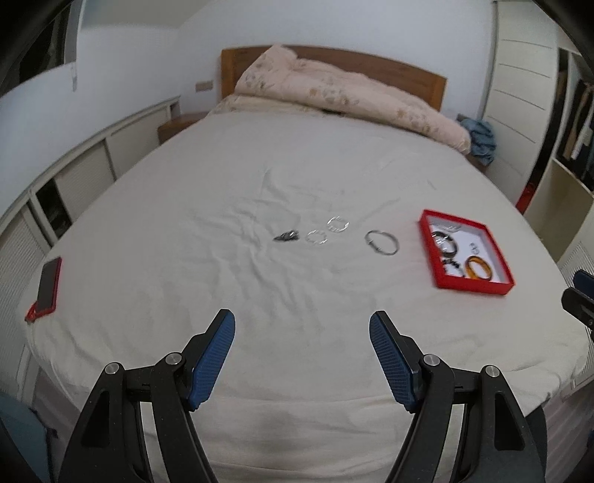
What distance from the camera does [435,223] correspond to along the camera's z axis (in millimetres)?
484

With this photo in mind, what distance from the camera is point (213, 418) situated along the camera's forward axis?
0.195 metres

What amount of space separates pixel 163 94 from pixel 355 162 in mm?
1718

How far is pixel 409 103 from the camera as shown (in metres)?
1.177

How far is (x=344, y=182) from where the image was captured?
23.23 inches

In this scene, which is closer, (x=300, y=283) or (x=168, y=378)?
(x=168, y=378)

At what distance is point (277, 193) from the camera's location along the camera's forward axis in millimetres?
524

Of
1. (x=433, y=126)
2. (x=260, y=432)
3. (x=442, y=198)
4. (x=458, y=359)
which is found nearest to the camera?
(x=260, y=432)

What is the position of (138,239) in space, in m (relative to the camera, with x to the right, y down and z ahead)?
(-0.342, -0.026, 0.388)

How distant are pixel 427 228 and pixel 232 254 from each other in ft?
1.303

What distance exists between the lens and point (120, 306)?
0.278 m

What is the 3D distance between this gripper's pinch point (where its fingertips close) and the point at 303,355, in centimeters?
16.7

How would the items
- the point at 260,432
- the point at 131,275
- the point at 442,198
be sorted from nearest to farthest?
the point at 260,432, the point at 131,275, the point at 442,198

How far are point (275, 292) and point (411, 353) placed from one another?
270mm

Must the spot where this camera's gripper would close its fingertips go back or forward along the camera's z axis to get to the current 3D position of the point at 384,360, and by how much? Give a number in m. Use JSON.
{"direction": "back", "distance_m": 0.039}

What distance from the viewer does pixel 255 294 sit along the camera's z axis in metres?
0.327

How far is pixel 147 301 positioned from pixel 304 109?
1.371 metres

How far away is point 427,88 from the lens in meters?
1.287

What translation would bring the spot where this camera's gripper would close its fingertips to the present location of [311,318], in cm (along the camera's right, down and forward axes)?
(1.3, 5.6, 17.6)

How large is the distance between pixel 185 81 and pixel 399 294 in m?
2.225

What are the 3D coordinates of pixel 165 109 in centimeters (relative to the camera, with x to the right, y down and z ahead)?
(-114.2, -119.6, 137.9)

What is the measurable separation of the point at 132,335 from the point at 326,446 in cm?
29.9

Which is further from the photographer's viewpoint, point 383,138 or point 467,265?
point 383,138

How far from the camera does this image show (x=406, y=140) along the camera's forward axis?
41.28 inches

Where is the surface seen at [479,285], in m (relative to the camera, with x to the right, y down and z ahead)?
(0.338, 0.063, 0.335)

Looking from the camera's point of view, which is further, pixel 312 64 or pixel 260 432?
pixel 312 64

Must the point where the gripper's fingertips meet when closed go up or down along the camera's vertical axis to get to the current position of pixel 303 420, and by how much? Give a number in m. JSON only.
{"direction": "down", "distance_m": 0.154}
